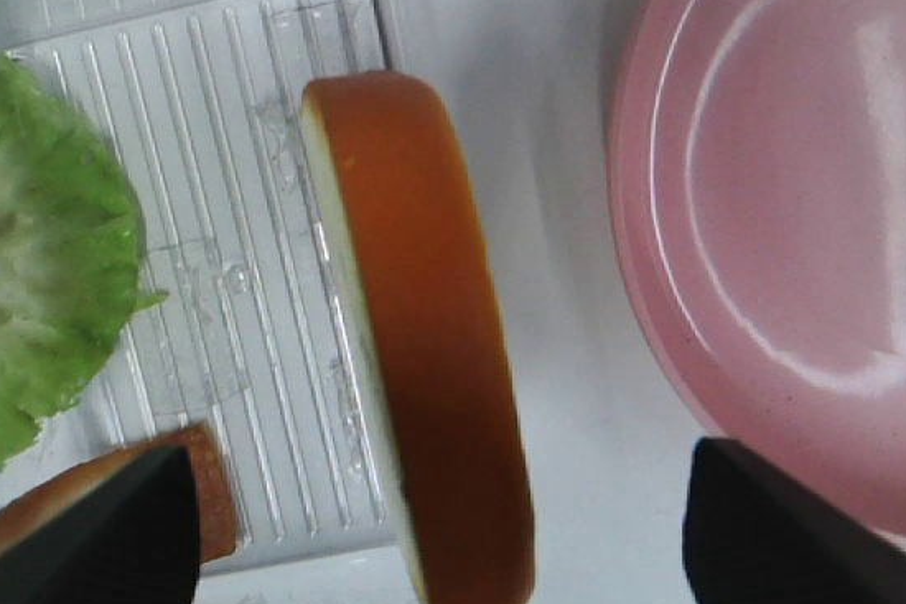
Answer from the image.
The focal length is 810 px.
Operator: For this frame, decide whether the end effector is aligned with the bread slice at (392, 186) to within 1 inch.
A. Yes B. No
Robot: B.
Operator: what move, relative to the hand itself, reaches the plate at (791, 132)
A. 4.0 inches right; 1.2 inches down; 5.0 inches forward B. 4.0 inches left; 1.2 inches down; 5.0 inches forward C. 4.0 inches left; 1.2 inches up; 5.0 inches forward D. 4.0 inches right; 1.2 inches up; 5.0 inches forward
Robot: D.
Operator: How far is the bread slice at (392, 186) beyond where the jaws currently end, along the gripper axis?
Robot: 0.3 inches.
